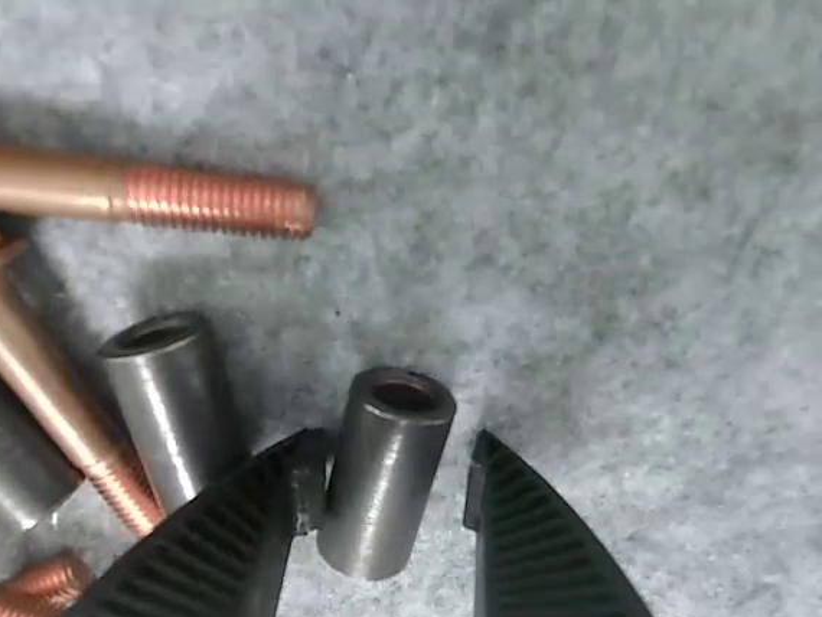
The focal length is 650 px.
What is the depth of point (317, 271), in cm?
10.9
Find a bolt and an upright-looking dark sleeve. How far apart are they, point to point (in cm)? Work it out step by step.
Bolt: at (31, 361), depth ≈ 10.6 cm
Upright-looking dark sleeve: at (390, 441), depth ≈ 10.2 cm
Gap across the image ≈ 5.9 cm
Depth gap = 10.6 - 10.2 = 0.4 cm
Total distance = √(gap across the image² + depth gap²) = √(5.9² + 0.4²) = 5.9 cm
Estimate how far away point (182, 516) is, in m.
0.098
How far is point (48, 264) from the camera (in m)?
0.110
